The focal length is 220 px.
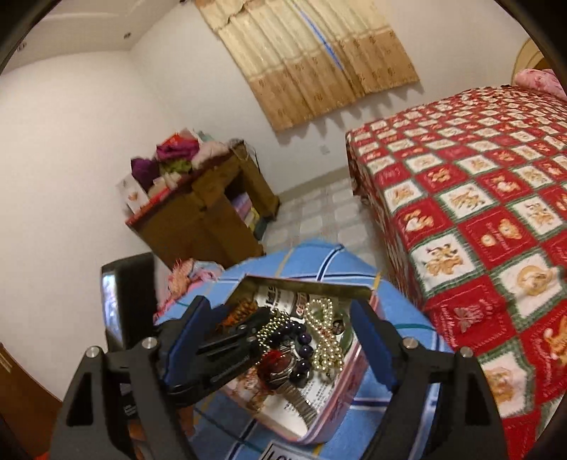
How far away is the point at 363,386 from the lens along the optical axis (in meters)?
0.15

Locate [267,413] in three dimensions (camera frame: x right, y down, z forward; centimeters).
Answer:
(-1.0, 17.9, 17.3)

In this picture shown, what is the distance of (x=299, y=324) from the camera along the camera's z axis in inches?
8.51

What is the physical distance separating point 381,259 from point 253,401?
1.04 metres

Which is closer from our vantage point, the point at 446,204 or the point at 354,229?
the point at 446,204

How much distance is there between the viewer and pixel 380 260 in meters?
1.05

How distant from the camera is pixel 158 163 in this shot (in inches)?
51.43

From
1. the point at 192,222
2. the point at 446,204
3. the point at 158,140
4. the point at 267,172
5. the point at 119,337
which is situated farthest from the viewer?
the point at 267,172

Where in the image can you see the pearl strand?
[324, 335]

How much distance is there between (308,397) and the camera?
0.17m

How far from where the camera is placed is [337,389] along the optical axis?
129 millimetres

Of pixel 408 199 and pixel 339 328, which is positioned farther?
pixel 408 199

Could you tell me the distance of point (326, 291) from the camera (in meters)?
0.23

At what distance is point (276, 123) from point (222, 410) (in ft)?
6.75

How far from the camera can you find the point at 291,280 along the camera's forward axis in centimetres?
25.4

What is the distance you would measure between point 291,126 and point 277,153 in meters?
0.32

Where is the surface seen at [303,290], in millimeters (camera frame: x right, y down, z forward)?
(33, 61, 263)

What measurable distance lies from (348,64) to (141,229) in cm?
210.1
